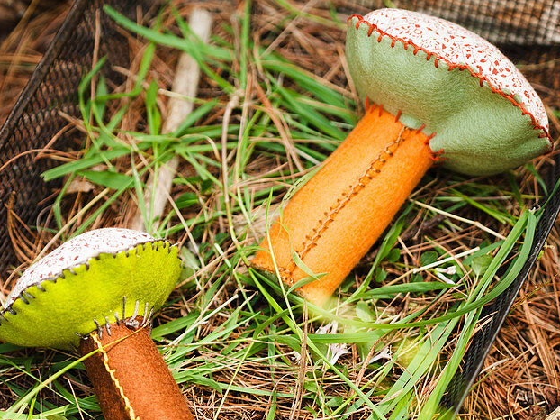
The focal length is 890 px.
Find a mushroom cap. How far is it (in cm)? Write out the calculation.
Location: (447, 88)
Opposite edges: (348, 21), (543, 151)
Apparent size = √((543 - 348)² + (151 - 21)²) = 234 px
Physical size ≈ 9.5 cm
Distance = focal length · physical size / apparent size = 890 · 9.5 / 234 = 36.1 cm
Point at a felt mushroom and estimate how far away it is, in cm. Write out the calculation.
Location: (401, 140)
Opposite edges: (280, 277), (491, 44)
Apparent size = √((491 - 280)² + (277 - 44)²) = 314 px
Physical size ≈ 13.1 cm
Distance = focal length · physical size / apparent size = 890 · 13.1 / 314 = 37.1 cm
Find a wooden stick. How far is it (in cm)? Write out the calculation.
Location: (176, 118)
Opposite edges: (148, 227), (203, 11)
Apparent size = √((203 - 148)² + (227 - 11)²) = 223 px
Physical size ≈ 11.1 cm
Distance = focal length · physical size / apparent size = 890 · 11.1 / 223 = 44.3 cm
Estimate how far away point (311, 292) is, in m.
0.38
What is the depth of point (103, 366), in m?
0.35
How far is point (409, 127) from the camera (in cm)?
37.8
